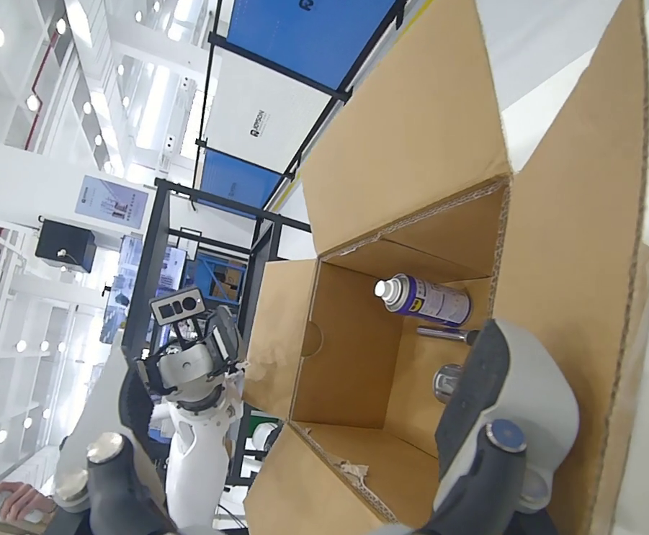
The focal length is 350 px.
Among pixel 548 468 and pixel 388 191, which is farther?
pixel 388 191

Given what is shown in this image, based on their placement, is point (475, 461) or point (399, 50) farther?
point (399, 50)

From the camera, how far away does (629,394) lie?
0.770 ft

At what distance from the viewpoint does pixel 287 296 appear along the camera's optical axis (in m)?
0.491

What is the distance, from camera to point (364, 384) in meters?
0.485

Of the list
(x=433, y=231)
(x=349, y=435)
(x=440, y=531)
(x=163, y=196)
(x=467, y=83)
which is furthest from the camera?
(x=163, y=196)

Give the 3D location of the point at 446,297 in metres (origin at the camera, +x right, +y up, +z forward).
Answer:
(0.134, -0.037, 0.389)

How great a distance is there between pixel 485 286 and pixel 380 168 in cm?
19.2

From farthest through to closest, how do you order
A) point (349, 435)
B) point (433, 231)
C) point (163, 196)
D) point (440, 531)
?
1. point (163, 196)
2. point (349, 435)
3. point (433, 231)
4. point (440, 531)

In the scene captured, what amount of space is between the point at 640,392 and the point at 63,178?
411.6 centimetres

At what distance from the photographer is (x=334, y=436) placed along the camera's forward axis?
0.397m

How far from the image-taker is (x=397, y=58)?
27.2cm

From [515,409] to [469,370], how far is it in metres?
0.019

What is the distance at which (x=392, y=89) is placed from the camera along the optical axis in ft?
0.929

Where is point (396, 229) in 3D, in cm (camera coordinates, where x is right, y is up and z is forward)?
(6.2, 3.0, 31.2)

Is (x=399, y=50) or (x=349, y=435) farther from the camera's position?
(x=349, y=435)

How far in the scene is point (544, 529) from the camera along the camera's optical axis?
6.7 centimetres

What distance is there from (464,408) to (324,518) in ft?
0.860

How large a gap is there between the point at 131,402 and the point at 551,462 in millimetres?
103

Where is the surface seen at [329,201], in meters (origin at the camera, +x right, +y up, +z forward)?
(0.004, 0.073, 0.419)

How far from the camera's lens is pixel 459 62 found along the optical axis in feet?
0.725

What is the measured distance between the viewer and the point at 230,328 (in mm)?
352
